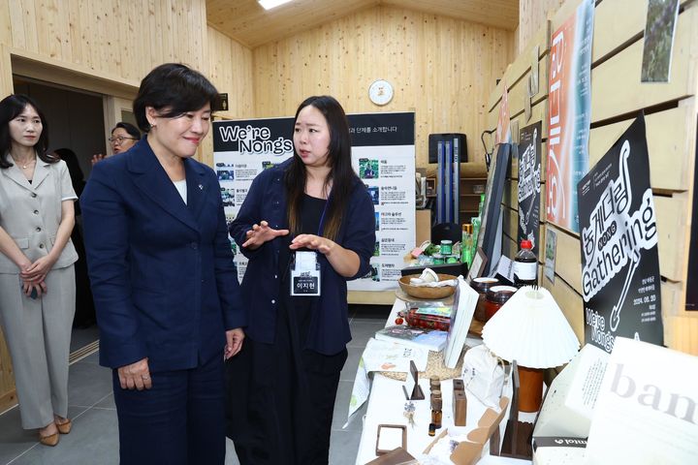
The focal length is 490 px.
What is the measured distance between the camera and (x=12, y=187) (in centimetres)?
244

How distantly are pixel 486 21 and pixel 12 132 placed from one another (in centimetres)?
698

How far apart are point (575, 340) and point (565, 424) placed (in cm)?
28

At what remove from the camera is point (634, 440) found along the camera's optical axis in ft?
2.03

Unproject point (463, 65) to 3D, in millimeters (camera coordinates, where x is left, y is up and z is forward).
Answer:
(-1843, 2683, 7891)

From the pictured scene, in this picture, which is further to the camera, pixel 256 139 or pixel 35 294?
pixel 256 139

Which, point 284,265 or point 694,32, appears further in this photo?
point 284,265

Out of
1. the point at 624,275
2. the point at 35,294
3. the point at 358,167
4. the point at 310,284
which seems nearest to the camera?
the point at 624,275

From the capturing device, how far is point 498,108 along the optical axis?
3.03 m

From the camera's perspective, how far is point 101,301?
53.7 inches

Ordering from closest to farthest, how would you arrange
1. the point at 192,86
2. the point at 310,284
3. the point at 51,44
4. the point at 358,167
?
1. the point at 192,86
2. the point at 310,284
3. the point at 51,44
4. the point at 358,167

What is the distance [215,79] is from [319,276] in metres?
6.29

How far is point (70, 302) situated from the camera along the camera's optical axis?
2.61 metres

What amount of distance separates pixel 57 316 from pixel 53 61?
1.83 meters

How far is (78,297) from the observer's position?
4.32 metres

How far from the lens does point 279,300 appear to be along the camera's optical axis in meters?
1.74

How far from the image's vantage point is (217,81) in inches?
288

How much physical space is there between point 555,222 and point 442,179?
5.65m

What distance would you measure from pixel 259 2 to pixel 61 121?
3.01 meters

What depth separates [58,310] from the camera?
2541mm

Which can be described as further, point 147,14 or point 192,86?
point 147,14

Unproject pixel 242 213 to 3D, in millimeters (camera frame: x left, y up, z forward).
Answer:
(401, 71, 1855)

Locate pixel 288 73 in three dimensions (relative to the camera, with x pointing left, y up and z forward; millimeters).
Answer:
(1046, 2754, 8492)
